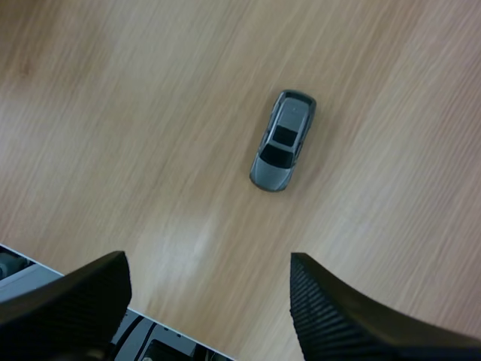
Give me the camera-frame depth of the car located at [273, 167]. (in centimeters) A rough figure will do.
19 centimeters

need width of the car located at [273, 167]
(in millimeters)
26 millimeters

